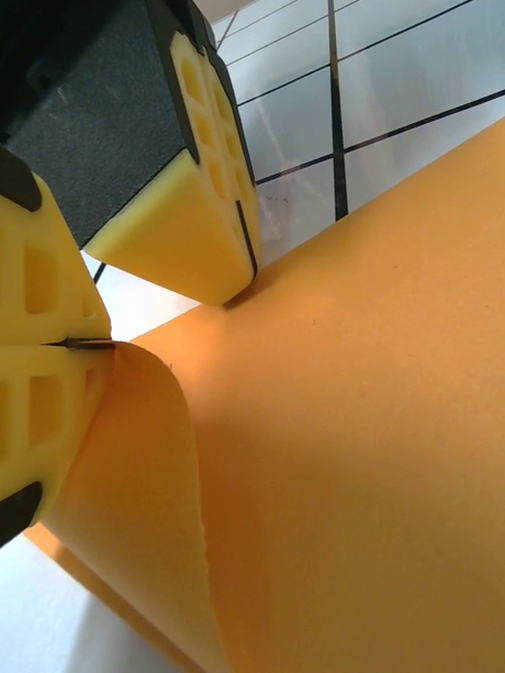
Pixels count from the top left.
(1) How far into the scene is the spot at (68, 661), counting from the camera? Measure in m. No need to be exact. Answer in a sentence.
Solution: The depth is 0.08 m.
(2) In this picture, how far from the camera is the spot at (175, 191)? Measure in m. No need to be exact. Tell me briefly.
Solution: About 0.10 m.
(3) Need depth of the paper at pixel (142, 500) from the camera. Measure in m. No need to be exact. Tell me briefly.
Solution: Roughly 0.08 m from the viewpoint.
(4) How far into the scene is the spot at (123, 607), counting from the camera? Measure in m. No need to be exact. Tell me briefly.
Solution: 0.08 m, roughly.
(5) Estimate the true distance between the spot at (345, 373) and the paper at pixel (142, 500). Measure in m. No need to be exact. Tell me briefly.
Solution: About 0.05 m, straight-line.
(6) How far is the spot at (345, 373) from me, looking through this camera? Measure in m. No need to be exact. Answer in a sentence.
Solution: It's about 0.09 m away.
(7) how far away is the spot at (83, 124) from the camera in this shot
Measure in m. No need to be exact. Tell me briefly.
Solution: 0.10 m from the camera.
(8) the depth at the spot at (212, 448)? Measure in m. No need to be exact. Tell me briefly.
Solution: About 0.09 m from the camera.
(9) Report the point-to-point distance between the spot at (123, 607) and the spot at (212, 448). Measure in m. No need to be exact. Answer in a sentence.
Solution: My estimate is 0.03 m.
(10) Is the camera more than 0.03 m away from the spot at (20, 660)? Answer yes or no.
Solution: yes
